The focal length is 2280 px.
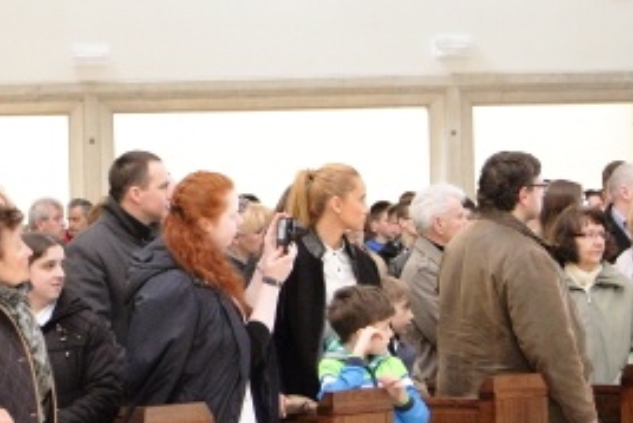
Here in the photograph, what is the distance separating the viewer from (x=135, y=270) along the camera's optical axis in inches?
260

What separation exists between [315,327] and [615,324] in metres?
1.70

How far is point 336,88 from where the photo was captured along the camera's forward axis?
17849mm

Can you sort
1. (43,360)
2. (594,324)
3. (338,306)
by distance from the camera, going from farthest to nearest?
(594,324)
(338,306)
(43,360)

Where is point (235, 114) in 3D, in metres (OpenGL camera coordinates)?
(-0.65, 0.77, -18.14)

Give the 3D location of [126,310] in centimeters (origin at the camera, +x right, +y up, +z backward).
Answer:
(-57, -30, -684)

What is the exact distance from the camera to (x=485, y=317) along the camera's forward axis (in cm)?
759

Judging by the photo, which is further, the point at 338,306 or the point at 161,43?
the point at 161,43

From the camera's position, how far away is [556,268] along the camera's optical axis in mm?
7466

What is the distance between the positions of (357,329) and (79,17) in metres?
10.9

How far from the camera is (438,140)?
18171 mm

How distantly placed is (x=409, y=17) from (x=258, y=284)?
11323mm

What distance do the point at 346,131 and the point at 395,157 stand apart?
1.50 feet

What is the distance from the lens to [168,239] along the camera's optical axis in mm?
6504

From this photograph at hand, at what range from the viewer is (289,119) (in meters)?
18.3

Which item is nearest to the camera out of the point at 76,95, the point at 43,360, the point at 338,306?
the point at 43,360

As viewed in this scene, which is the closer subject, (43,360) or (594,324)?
(43,360)

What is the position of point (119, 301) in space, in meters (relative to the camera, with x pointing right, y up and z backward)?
(-0.60, -0.27, -6.90)

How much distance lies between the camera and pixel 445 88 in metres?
18.0

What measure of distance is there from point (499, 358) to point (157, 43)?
1039 centimetres

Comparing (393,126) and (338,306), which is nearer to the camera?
(338,306)

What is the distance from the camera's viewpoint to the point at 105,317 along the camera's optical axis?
6771 millimetres

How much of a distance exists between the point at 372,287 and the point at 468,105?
36.8ft
